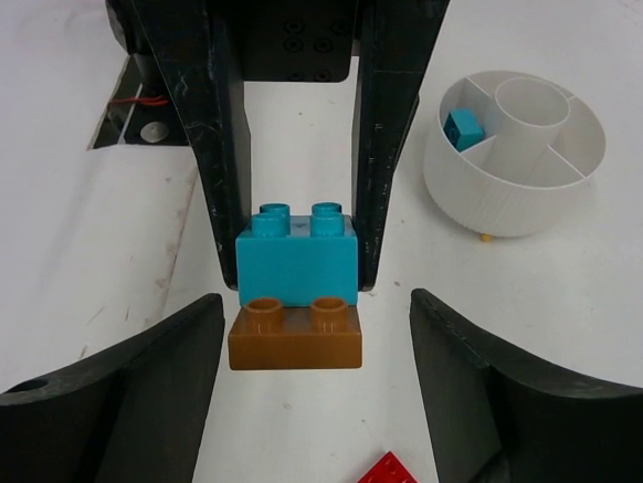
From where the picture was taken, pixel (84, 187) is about 45.5 cm away.
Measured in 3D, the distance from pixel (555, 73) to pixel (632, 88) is 10.0 cm.
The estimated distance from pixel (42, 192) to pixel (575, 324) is 53.2 cm.
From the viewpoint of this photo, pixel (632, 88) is 55.5 cm away.
